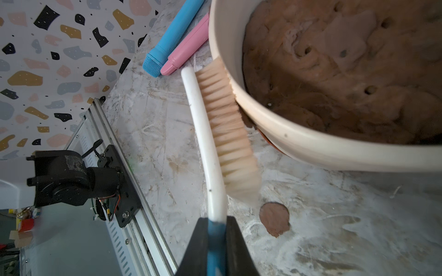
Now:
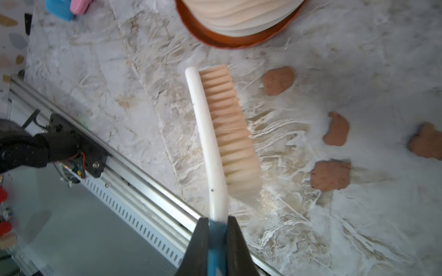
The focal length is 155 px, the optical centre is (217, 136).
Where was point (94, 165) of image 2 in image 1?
[124, 215]
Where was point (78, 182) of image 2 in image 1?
[103, 219]
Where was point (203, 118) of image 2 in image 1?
moved
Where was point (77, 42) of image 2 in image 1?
[154, 94]
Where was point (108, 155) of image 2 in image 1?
[140, 208]
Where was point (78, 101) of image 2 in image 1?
[134, 143]
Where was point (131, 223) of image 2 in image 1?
out of view
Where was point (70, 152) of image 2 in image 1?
[109, 191]
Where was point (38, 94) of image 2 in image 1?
[106, 121]
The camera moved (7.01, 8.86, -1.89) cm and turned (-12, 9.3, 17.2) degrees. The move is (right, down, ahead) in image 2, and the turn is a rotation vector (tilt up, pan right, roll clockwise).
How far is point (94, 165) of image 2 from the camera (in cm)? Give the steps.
Same point in image 1: (124, 215)
Lens distortion: small, but non-square pixels can throw off triangulation
Depth ≈ 35.4 cm
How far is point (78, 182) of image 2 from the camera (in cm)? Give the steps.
Same point in image 1: (103, 219)
Lens distortion: small, but non-square pixels can throw off triangulation
Depth ≈ 39.8 cm
